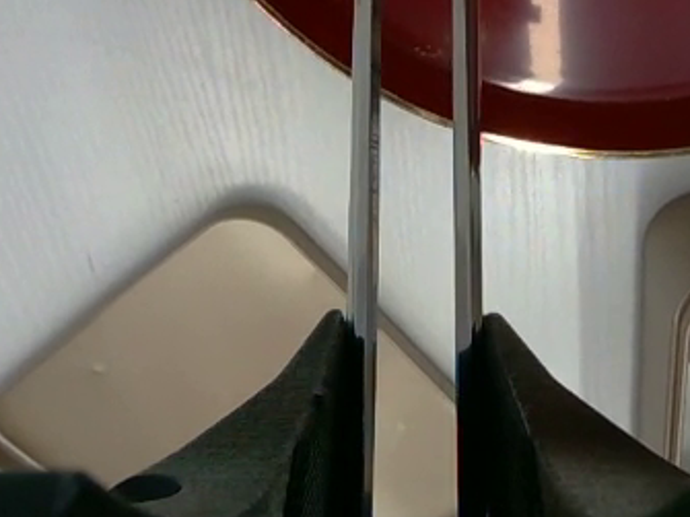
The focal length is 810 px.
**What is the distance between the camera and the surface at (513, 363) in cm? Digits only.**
11.4

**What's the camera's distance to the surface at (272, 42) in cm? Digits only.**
27.3

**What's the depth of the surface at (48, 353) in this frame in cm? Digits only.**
35.4

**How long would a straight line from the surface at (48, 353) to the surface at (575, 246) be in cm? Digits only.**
22.2

